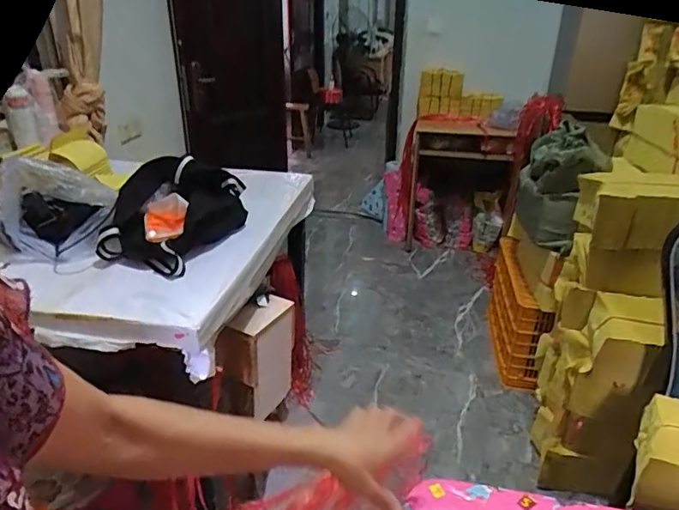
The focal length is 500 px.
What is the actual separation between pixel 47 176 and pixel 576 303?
1483 mm

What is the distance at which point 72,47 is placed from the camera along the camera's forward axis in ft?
6.431

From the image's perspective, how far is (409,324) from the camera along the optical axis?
94.36 inches

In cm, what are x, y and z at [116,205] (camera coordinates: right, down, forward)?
(-56.3, -12.4, 125.7)

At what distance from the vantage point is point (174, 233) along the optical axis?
1.195m

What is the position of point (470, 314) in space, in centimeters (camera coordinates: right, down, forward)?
(62.5, 28.5, 238.6)

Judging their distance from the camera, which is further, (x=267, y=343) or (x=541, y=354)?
(x=541, y=354)

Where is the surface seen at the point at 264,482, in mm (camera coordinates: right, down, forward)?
(-233, 704, 1549)

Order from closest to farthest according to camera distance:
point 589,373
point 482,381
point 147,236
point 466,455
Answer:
point 147,236 < point 589,373 < point 466,455 < point 482,381

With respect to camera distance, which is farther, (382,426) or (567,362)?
(567,362)

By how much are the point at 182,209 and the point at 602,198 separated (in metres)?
1.118

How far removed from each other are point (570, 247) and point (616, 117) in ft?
2.467

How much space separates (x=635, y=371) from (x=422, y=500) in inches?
33.98

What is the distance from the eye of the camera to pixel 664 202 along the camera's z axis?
1293mm

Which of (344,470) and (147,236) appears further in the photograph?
(147,236)

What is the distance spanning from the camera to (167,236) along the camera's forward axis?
1.197 meters

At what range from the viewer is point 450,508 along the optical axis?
0.697m

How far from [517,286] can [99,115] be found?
5.941ft

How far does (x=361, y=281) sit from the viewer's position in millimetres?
2787

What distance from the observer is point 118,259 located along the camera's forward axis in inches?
45.99

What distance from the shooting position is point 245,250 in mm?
1248

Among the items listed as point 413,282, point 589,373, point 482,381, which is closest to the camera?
point 589,373

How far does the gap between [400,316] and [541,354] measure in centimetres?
79.7
